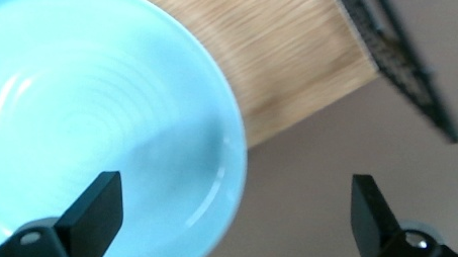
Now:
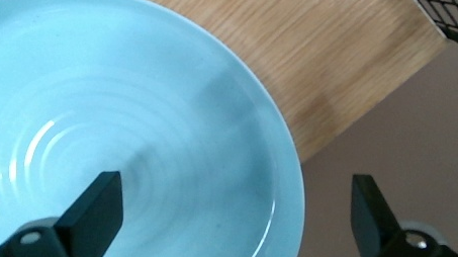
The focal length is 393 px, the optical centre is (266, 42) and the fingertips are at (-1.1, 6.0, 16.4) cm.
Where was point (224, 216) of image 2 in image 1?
[179, 181]
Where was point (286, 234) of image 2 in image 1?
[226, 200]
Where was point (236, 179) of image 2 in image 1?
[193, 151]
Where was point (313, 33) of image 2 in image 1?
[275, 48]
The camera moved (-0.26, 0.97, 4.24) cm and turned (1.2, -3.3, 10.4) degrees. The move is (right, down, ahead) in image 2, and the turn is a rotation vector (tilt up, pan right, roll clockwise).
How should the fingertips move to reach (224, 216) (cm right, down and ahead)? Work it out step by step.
Match in image 1: (179, 181)
Lens distortion: small
Corrected for the turn = (179, 181) rotated by (-1.2, 3.3, -10.4) degrees = (229, 200)
Disparity in y = 200 − 216 = -16 px
Pixels from centre = 200 − 42 = 158 px
Depth = (focal length × move down − pixels from centre × move ahead) ÷ disparity = (393 × 0.97 − 158 × 4.24) ÷ (-16) = (381.21 − 669.92) ÷ (-16) = -288.71 ÷ (-16) = 18.0 cm
Right of the camera = (x − centre x) × depth ÷ focal length = (224 − 266) × 18.0 ÷ 393 = -1.9 cm
Down from the camera = (y − centre y) × depth ÷ focal length = (216 − 42) × 18.0 ÷ 393 = 8.0 cm
From the fingertips = (right, down, depth) − fingertips = (-1.9, 8.0, 18.0) − (-1.1, 6.0, 16.4) = (-0.8, 2.0, 1.6) cm
Between the fingers? no
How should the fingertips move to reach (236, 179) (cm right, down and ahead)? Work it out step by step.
Match in image 1: (193, 151)
Lens distortion: small, but there's too little parallax to triangulate reliably
Depth ≈ 17.6 cm
Right of the camera = (x − centre x) × depth ÷ focal length = (236 − 266) × 17.6 ÷ 393 = -1.3 cm
Down from the camera = (y − centre y) × depth ÷ focal length = (179 − 42) × 17.6 ÷ 393 = 6.1 cm
From the fingertips = (right, down, depth) − fingertips = (-1.3, 6.1, 17.6) − (-1.1, 6.0, 16.4) = (-0.2, 0.1, 1.2) cm
Between the fingers? maybe
